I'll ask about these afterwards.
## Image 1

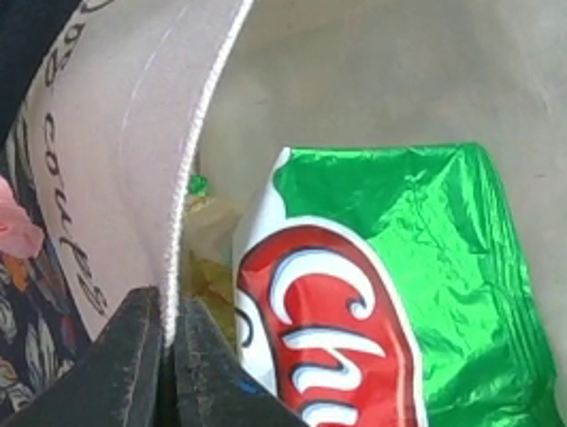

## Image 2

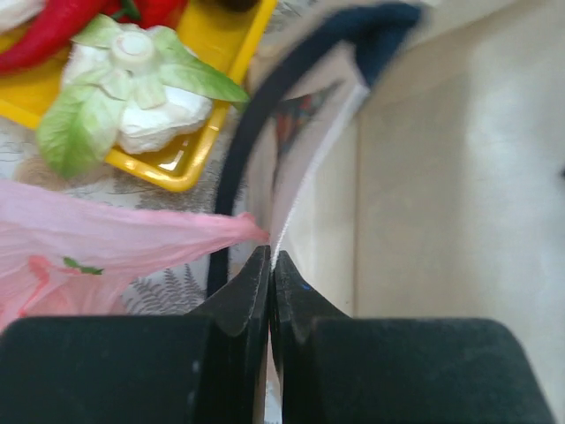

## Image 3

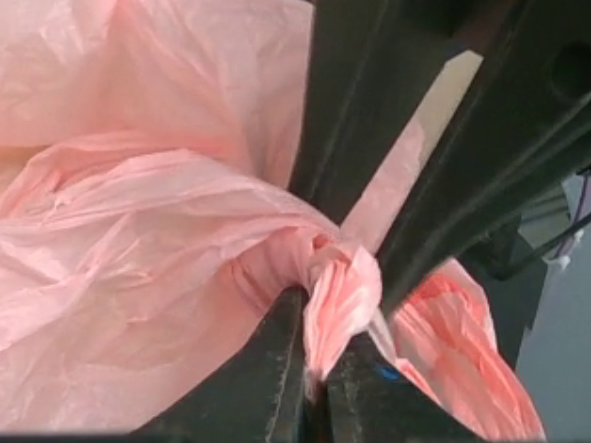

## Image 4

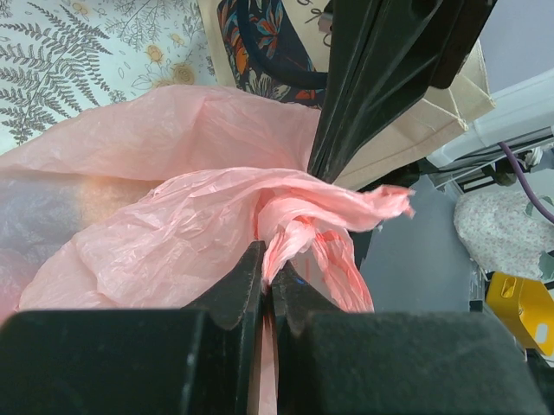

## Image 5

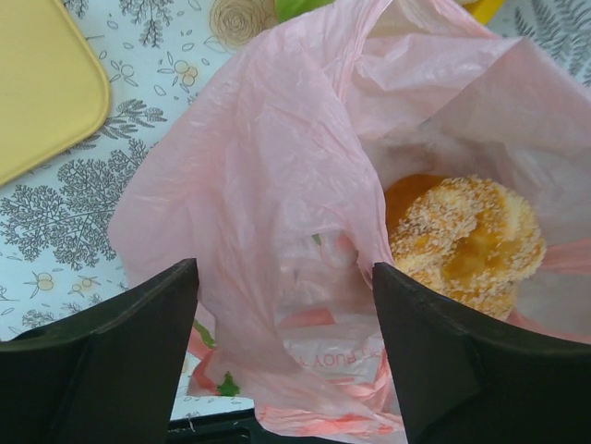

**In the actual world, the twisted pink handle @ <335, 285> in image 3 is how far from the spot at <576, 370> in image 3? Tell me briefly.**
My estimate is 502 millimeters.

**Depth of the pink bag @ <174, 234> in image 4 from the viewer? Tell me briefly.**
About 157 millimeters.

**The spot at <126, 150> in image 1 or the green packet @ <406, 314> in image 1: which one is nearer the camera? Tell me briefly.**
Should be the spot at <126, 150> in image 1.

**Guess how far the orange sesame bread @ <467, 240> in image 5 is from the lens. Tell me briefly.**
About 264 millimeters.

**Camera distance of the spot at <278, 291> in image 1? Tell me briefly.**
Depth: 270 millimeters.

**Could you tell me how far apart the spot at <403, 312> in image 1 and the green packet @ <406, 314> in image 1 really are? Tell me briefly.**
Around 1 millimeter.

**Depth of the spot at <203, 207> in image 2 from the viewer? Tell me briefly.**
It's 355 millimeters away.

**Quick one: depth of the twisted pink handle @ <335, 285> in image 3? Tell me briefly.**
It's about 130 millimeters away.

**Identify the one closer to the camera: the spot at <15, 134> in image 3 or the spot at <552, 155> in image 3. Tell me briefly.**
That would be the spot at <552, 155> in image 3.

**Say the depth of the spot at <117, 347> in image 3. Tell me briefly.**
Close to 175 millimeters.

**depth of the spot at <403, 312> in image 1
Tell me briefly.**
Roughly 283 millimeters from the viewpoint.

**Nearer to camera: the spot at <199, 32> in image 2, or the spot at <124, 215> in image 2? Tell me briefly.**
Pretty sure it's the spot at <124, 215> in image 2.

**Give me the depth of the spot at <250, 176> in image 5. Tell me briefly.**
Estimated at 144 millimeters.

